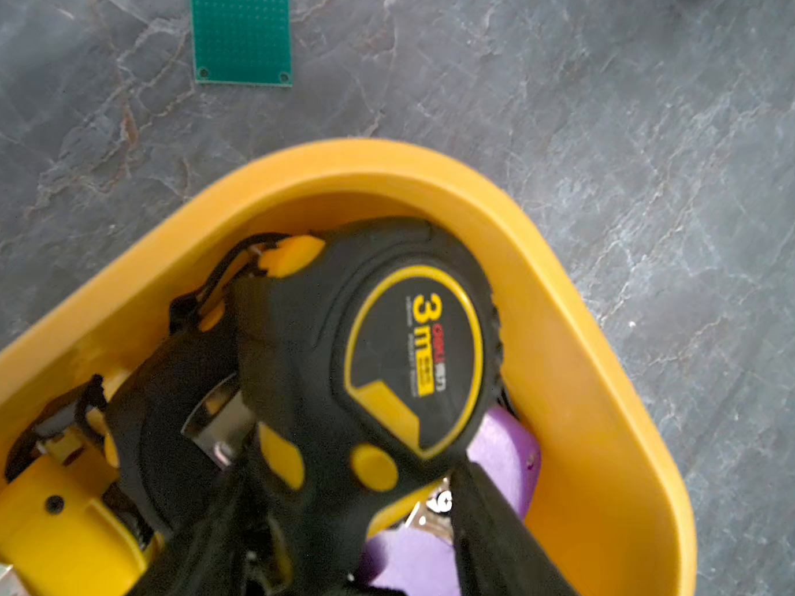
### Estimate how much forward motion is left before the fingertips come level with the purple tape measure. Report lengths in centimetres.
Still 2.6 cm.

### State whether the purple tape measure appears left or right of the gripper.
Right, that's it.

